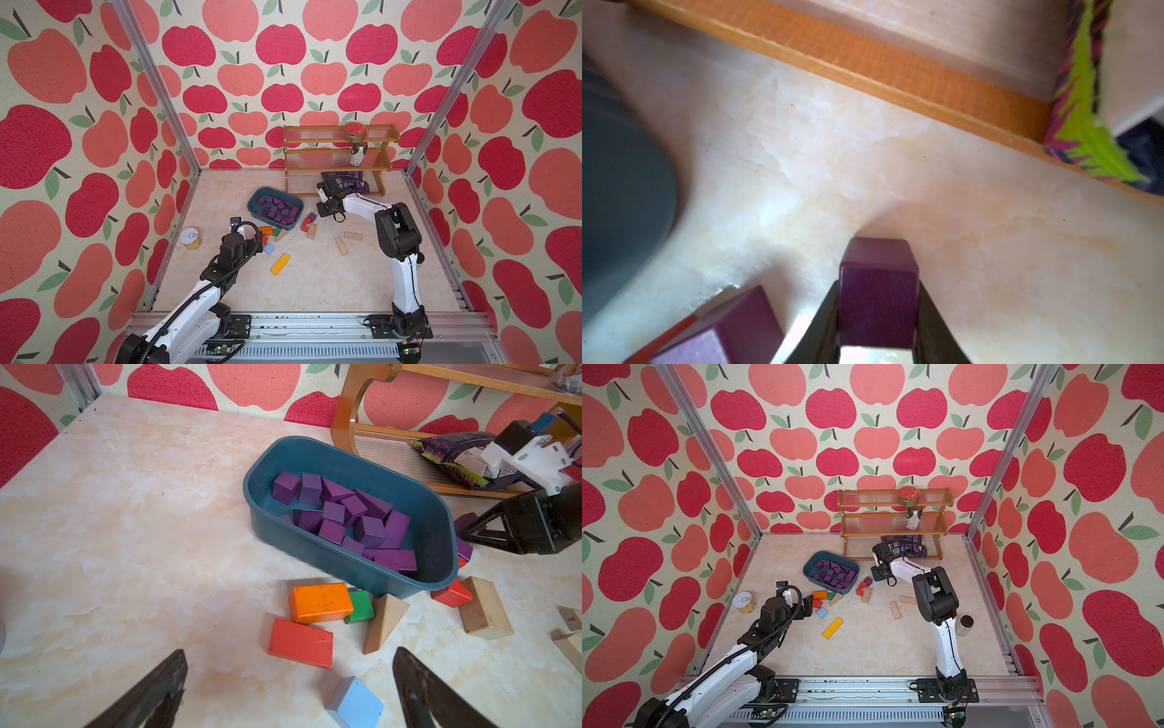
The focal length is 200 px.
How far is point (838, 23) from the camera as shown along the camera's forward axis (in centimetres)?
10.6

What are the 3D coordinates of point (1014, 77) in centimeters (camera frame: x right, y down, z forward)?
(7.2, -4.7, 10.4)

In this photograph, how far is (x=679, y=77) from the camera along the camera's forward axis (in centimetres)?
10.6

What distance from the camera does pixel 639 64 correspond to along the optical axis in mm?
107

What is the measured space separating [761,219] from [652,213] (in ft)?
0.134

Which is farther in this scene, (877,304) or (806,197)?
(806,197)

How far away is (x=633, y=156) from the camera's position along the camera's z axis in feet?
0.263

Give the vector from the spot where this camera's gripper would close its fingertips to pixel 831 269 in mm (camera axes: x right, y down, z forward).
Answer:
(-22, -7, 8)

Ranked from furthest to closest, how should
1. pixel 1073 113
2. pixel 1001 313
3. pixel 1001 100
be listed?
1. pixel 1001 313
2. pixel 1001 100
3. pixel 1073 113

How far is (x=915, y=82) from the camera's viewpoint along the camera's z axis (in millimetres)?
80

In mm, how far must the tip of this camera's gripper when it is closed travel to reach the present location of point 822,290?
28

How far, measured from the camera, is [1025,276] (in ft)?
0.337

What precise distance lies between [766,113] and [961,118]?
0.094 m

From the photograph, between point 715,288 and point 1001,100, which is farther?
point 715,288

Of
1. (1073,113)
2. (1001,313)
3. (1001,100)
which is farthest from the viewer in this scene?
(1001,313)

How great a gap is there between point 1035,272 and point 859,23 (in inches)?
5.86

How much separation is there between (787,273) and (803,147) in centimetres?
6.0

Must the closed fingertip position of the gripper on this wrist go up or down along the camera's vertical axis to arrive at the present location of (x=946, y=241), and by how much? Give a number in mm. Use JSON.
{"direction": "up", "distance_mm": 20}

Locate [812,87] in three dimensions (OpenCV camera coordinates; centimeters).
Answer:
(-3.2, -4.3, 10.6)

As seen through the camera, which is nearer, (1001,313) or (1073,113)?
(1073,113)

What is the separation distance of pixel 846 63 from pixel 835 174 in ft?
0.158

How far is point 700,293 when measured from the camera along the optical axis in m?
0.103

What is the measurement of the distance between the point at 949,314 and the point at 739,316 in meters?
0.096

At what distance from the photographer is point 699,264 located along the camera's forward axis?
104 mm

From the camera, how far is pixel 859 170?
10.4 centimetres

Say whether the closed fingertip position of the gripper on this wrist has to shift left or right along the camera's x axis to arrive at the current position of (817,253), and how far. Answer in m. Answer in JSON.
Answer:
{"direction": "left", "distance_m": 0.029}

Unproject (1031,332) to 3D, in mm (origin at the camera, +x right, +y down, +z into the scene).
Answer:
(79, 73, 102)
